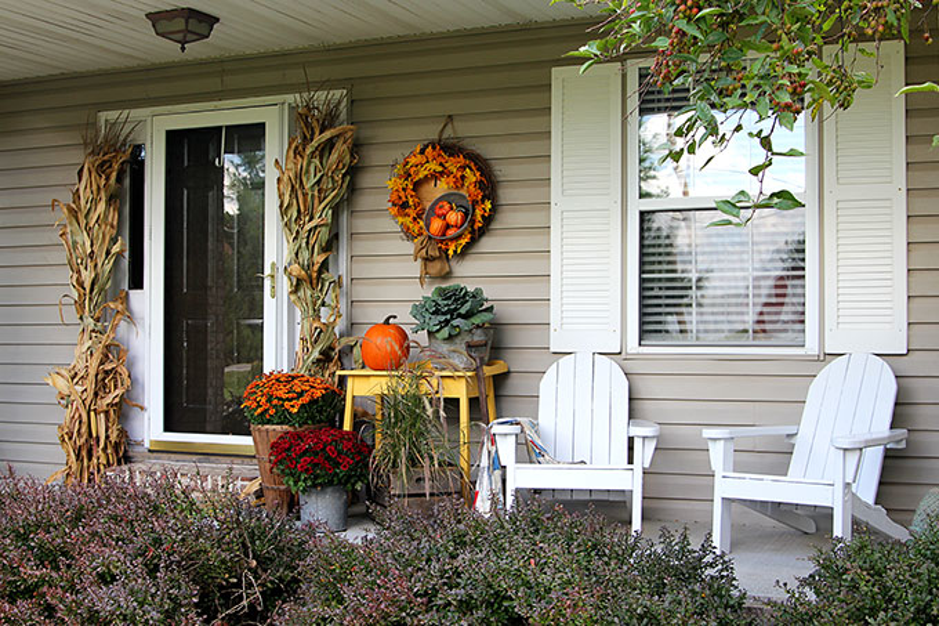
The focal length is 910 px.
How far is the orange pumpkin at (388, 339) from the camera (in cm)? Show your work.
Opposite edges: (390, 315), (389, 370)
Physical size ~ 27.7 cm
Apparent size = sqrt((390 - 389)**2 + (370 - 315)**2) = 55 px
Distance = focal length * physical size / apparent size = 910 * 27.7 / 55 = 458.3 cm
